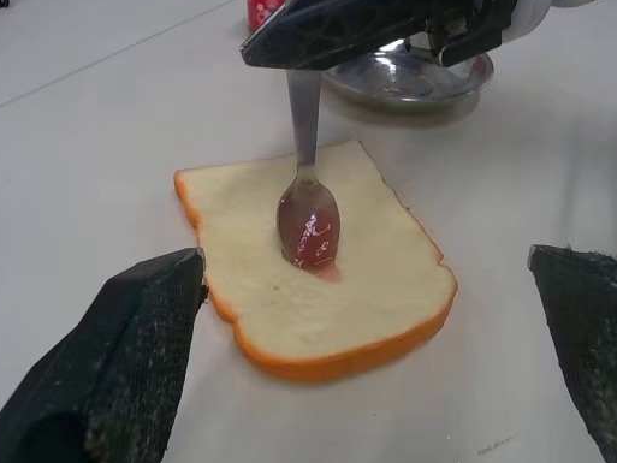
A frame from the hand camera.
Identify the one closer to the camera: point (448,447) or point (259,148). point (448,447)
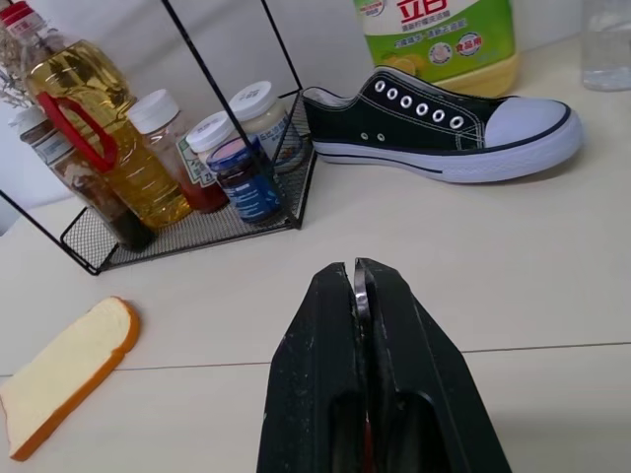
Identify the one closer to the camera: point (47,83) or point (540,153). point (540,153)
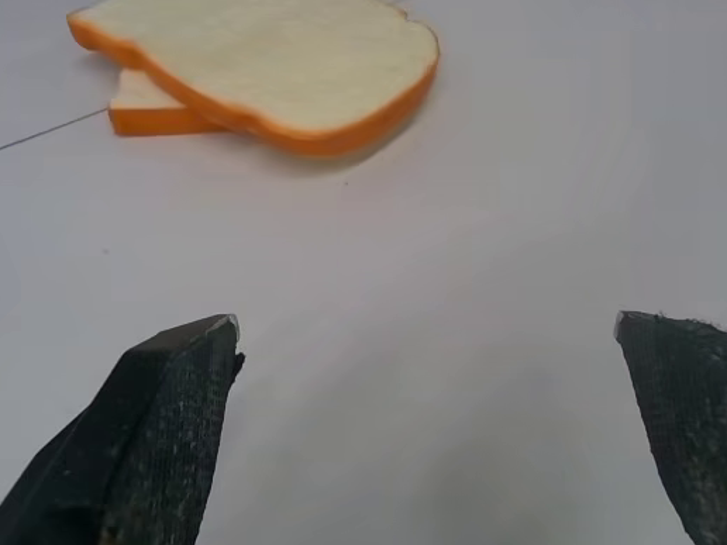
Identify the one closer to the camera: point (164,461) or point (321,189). point (164,461)
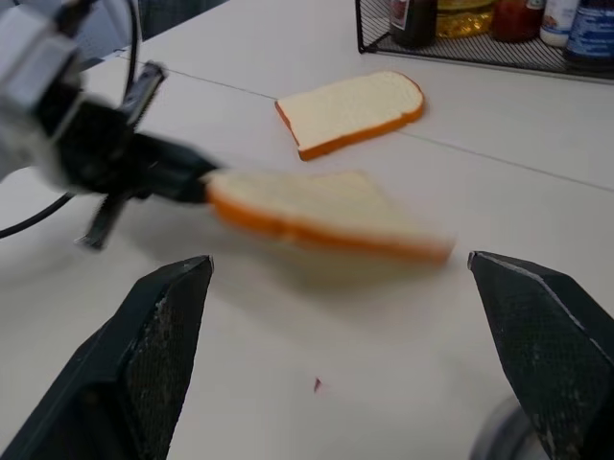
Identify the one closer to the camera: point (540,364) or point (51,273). point (540,364)
